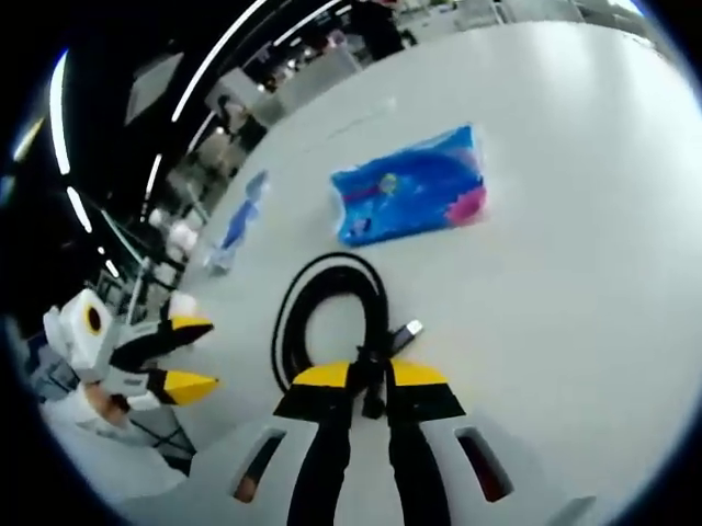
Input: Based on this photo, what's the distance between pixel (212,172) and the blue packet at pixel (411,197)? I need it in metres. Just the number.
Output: 4.884
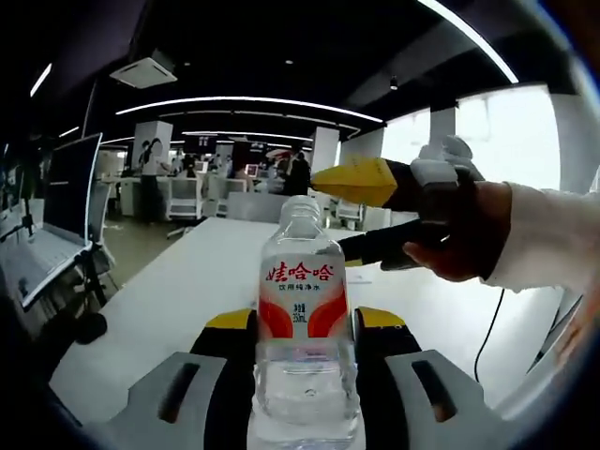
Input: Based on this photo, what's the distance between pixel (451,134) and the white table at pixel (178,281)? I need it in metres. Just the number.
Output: 3.457
